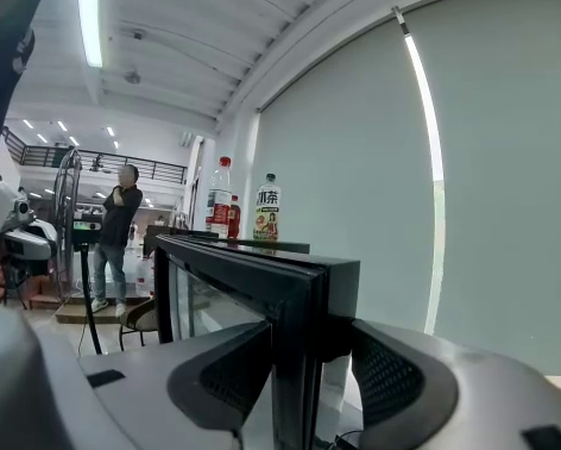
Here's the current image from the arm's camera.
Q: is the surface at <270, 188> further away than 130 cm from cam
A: Nope
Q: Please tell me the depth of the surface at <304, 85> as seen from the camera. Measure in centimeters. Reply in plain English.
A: 137.5 cm, roughly.
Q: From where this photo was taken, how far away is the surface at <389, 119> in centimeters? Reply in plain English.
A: Roughly 73.1 cm from the viewpoint.
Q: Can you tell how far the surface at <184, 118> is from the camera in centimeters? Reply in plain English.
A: Maybe 255.7 cm.
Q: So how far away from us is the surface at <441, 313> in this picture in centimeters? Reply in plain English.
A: Its depth is about 46.7 cm.
